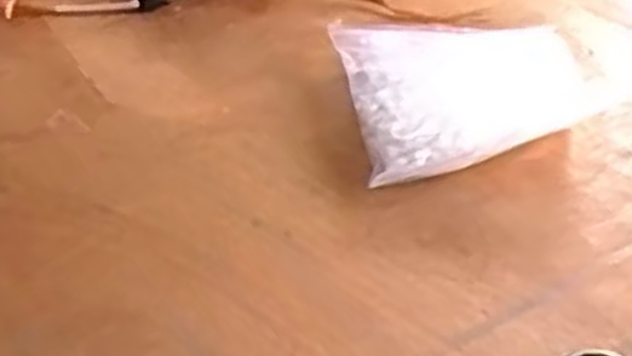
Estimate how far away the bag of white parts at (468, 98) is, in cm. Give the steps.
Endpoints: (351, 101), (607, 101)
Physical span ≈ 21.7 cm
Apparent span = 607 - 351 = 256 px
Focal length ≈ 890 px
Depth = focal length * physical span / apparent span = 890 * 21.7 / 256 = 75.4 cm
